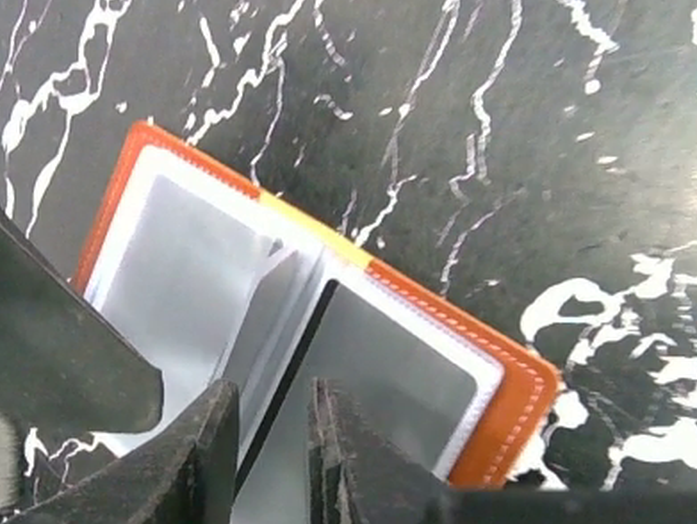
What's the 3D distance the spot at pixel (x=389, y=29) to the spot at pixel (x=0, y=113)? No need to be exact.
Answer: 168 millimetres.
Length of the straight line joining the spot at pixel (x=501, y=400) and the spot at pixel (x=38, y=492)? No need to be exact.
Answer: 186 millimetres.
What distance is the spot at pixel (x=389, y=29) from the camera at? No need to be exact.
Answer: 197 millimetres.
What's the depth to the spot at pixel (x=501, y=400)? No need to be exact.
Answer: 171 millimetres.
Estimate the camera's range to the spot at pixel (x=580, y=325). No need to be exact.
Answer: 169 millimetres.
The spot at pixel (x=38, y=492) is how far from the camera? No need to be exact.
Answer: 256 millimetres.
